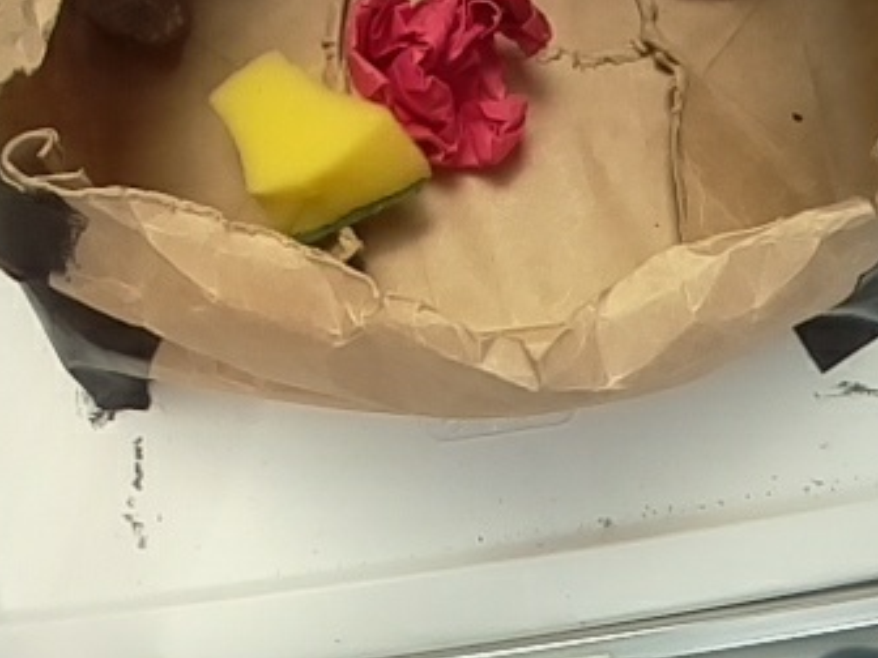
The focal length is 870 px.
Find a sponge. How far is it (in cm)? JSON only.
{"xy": [320, 142], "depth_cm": 24.1}
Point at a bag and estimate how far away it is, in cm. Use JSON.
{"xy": [424, 322], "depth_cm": 15.3}
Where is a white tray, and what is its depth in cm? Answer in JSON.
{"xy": [500, 520], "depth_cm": 28.2}
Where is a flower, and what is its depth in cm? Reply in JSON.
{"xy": [442, 61], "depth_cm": 24.5}
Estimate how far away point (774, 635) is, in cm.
27.7
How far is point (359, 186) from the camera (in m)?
0.249
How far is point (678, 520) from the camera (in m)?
0.281
